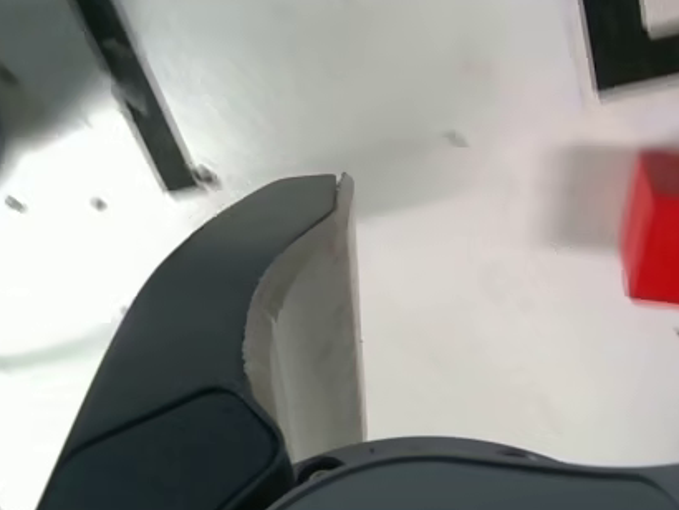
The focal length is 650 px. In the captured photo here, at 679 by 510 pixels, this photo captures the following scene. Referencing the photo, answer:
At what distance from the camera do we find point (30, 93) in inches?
11.50

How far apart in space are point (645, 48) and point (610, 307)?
0.104m

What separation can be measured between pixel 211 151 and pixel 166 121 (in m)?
0.023

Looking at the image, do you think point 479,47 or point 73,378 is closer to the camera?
point 479,47

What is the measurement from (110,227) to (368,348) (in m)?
0.140

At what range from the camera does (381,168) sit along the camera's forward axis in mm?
261

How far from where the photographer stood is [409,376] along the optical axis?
0.313 metres

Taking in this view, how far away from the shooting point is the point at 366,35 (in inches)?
9.26

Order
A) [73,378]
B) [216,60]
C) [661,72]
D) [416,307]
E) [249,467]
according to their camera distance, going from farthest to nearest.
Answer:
[73,378] → [416,307] → [216,60] → [661,72] → [249,467]

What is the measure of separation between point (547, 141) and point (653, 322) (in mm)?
90

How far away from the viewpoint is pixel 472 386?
305 mm

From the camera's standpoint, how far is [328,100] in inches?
9.94

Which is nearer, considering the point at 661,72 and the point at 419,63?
the point at 661,72

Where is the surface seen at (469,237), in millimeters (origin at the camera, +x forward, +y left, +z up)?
(265, -53, 7)

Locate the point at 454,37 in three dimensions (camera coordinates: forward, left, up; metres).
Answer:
(0.227, -0.041, 0.077)

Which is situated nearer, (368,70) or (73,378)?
(368,70)

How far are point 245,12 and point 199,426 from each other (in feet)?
0.679

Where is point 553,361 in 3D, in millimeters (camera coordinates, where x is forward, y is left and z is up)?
(285, -95, -47)

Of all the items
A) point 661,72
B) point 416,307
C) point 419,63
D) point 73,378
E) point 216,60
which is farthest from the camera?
point 73,378

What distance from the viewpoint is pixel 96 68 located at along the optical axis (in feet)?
0.903

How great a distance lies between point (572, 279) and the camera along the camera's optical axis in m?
0.262

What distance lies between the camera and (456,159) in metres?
0.250

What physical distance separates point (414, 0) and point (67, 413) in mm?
332
